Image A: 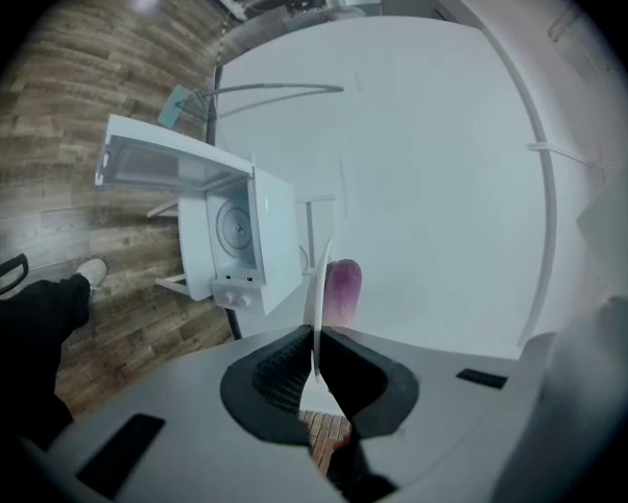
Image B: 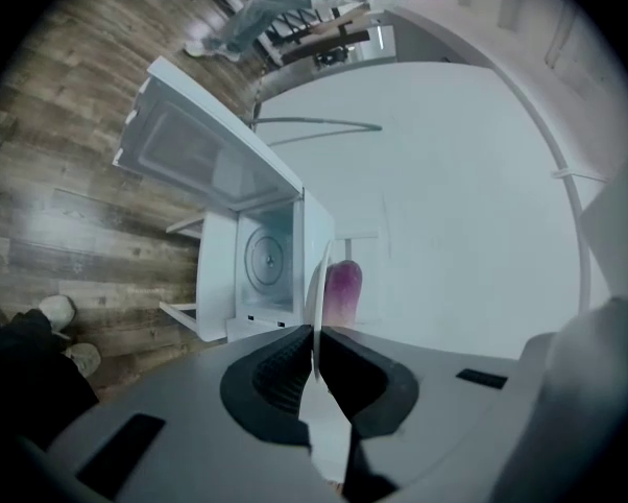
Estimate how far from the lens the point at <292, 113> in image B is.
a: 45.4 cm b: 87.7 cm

b

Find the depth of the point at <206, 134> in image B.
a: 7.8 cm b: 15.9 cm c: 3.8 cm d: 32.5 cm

b

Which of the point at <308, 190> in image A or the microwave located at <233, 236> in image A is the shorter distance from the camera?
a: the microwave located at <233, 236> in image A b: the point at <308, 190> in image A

a

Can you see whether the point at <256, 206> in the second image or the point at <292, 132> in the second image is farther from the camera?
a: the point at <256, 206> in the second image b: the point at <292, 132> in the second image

b

